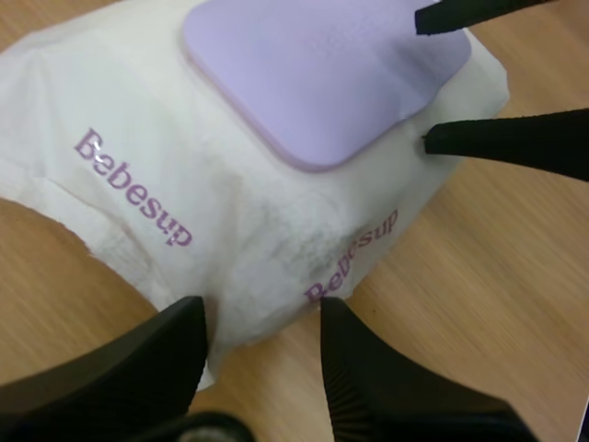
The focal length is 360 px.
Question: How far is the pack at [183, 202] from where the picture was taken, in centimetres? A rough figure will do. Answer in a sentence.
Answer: From the lens, the pack at [183, 202] is about 10 centimetres away.

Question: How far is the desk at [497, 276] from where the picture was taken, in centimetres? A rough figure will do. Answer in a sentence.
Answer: From the lens, the desk at [497, 276] is about 21 centimetres away.

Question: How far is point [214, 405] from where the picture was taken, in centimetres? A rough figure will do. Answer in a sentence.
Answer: From the lens, point [214, 405] is about 14 centimetres away.

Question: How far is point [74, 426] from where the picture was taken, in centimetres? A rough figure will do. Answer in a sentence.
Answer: From the lens, point [74, 426] is about 6 centimetres away.

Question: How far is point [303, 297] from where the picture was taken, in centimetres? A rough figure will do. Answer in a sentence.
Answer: From the lens, point [303, 297] is about 11 centimetres away.

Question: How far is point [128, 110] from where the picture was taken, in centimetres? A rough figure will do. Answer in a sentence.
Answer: From the lens, point [128, 110] is about 11 centimetres away.

